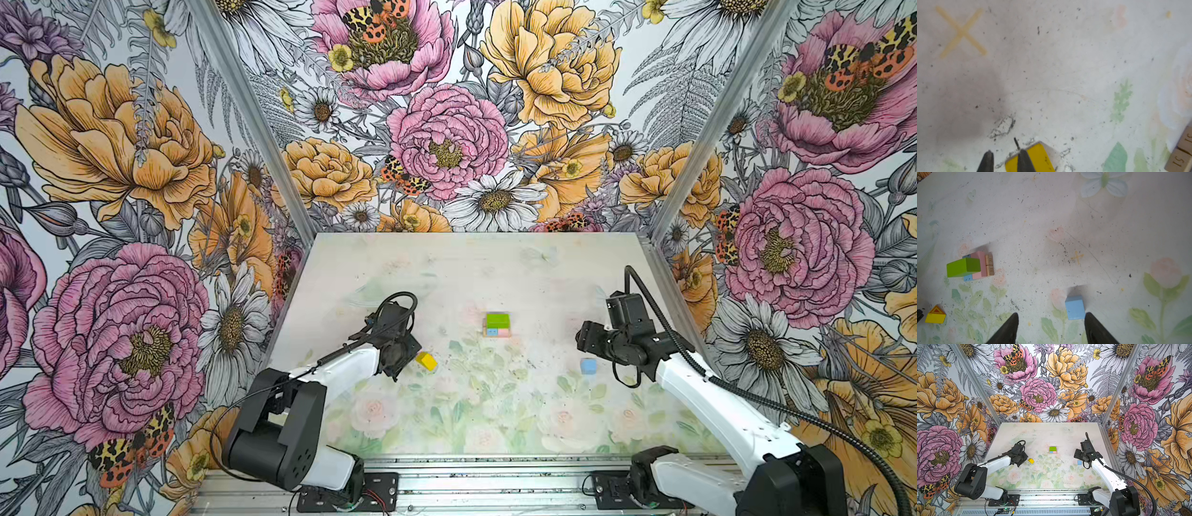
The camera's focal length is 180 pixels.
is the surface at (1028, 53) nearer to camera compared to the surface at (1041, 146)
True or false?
true
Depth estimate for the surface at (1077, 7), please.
0.124 m
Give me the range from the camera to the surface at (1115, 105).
0.171 m
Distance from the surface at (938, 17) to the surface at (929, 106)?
0.043 m
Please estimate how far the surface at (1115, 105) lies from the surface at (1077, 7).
0.085 m
